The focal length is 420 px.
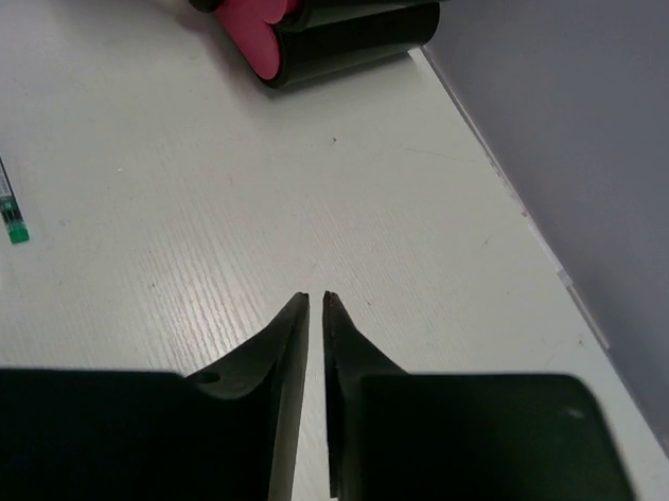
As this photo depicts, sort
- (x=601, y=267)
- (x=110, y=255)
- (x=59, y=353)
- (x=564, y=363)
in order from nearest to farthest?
(x=59, y=353), (x=110, y=255), (x=564, y=363), (x=601, y=267)

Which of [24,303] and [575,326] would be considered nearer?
[24,303]

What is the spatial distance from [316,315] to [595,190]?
293mm

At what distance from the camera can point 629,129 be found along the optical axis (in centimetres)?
35.2

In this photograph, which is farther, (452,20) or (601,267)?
(452,20)

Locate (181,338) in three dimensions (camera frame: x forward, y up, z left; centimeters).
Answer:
(26.8, -5.7, 9.9)

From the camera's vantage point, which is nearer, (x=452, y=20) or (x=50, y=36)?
(x=50, y=36)

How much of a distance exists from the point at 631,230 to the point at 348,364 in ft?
1.309

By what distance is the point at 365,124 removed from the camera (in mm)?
402

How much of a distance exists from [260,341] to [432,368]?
10.19 inches

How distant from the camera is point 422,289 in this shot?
0.353m

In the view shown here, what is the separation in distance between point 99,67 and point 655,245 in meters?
0.488

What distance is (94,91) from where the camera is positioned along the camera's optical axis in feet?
1.024

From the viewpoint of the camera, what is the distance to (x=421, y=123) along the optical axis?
432 millimetres

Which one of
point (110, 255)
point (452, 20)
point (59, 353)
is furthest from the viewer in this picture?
point (452, 20)

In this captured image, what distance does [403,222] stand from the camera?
0.373 metres

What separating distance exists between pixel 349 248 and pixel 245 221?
0.086 m

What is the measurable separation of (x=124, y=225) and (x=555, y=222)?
0.405 m

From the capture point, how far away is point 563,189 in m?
0.416

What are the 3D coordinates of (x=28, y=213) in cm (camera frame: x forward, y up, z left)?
(26.3, 2.4, 19.7)

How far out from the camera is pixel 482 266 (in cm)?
38.7

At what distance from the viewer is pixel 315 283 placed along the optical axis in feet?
1.044

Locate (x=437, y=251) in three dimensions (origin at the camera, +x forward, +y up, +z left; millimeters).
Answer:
(374, -1, -93)
